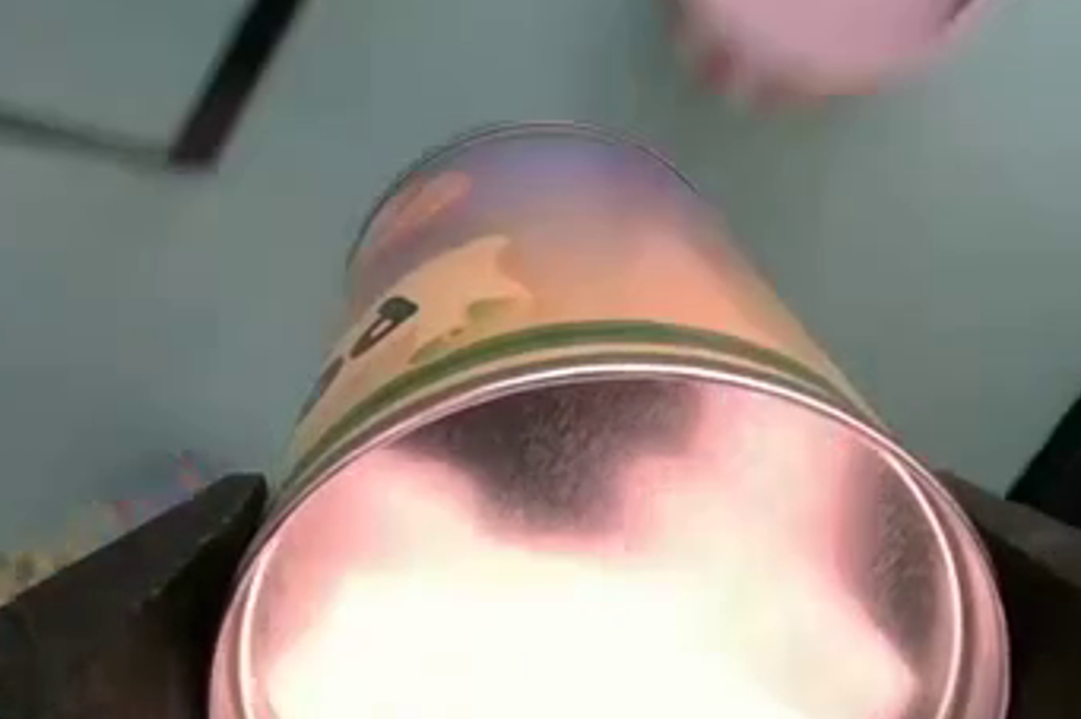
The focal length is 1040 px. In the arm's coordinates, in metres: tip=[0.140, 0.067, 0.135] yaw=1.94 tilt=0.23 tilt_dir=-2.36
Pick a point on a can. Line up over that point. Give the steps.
Can: at (603, 597)
Where the gripper would land: (616, 531)
Gap right in the picture ~ -0.002 m
Gap up in the picture ~ 0.004 m
Picture right, in the arm's axes = (cos(yaw), sin(yaw)) = (cos(1.94), sin(1.94)) = (-0.361, 0.933)
Picture up, in the arm's axes = (-sin(yaw), cos(yaw)) = (-0.933, -0.361)
Move = gap right * picture right + gap up * picture up = -0.002 * (-0.361, 0.933) + 0.004 * (-0.933, -0.361) = (-0.003, -0.003) m
Target = tip + move = (0.140, 0.067) + (-0.003, -0.003) = (0.137, 0.064) m
Distance to move = sqrt((-0.003)**2 + (-0.003)**2) = 0.004 m
Already lined up (within 0.02 m)? 0.004 < 0.02, so yes
